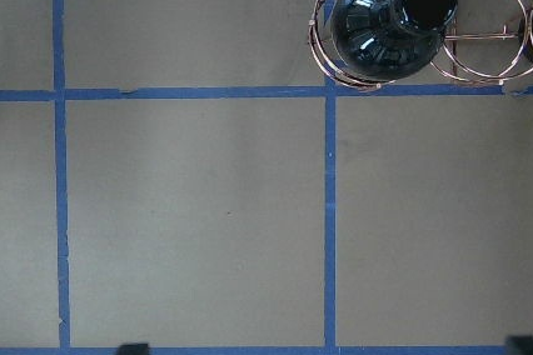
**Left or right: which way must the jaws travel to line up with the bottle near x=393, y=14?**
right

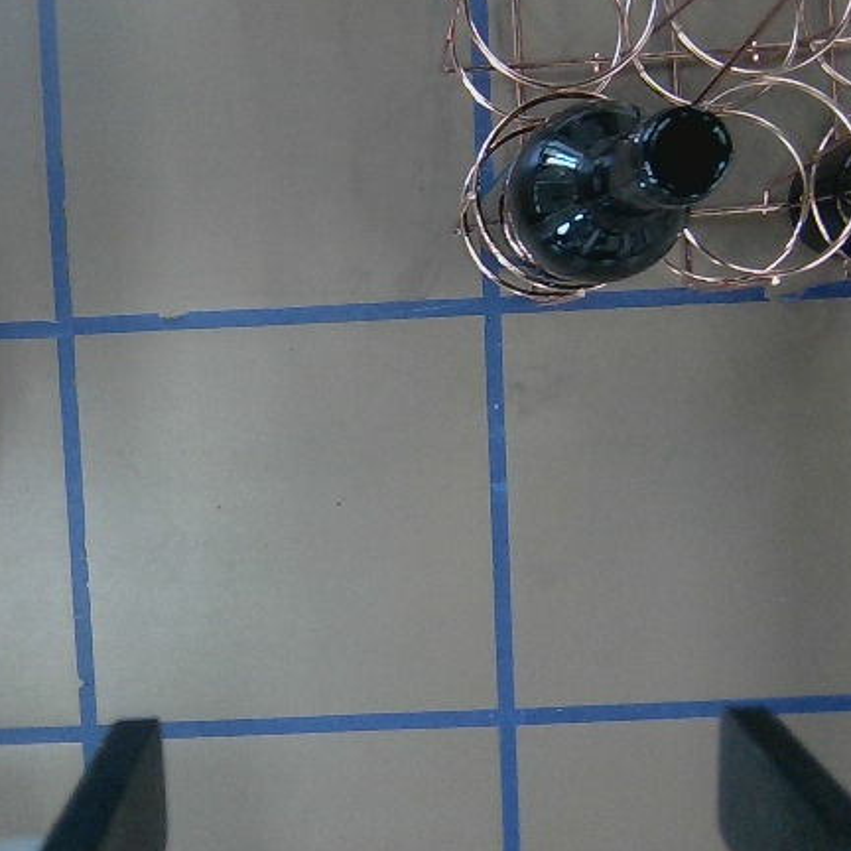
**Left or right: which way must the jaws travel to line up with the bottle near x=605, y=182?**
right

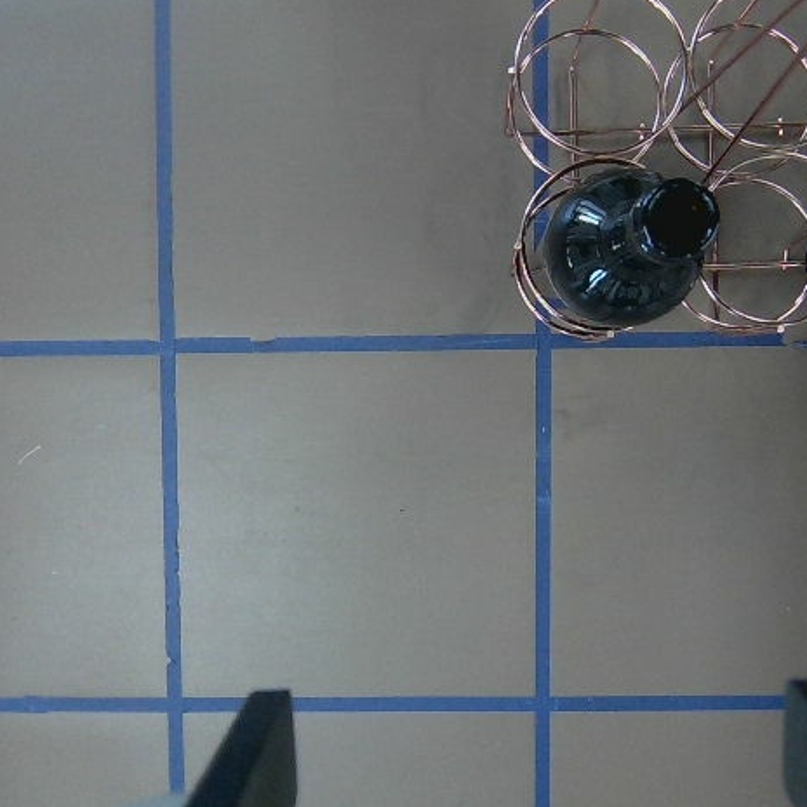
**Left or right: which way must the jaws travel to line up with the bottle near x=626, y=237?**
right

